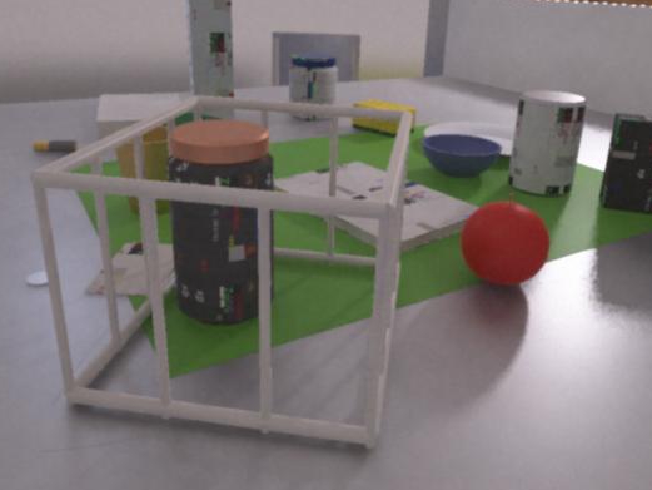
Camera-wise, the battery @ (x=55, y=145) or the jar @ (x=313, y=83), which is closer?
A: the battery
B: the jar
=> A
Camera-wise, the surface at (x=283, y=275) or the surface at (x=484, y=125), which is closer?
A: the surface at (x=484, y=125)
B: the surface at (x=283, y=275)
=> B
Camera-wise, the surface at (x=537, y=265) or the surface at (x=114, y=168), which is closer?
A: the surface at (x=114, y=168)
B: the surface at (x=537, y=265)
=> B
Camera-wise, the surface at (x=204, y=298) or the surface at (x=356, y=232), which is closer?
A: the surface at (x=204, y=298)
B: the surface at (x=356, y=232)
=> A
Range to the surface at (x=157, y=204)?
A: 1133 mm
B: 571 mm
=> B
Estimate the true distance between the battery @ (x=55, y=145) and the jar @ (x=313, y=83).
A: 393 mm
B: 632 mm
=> A
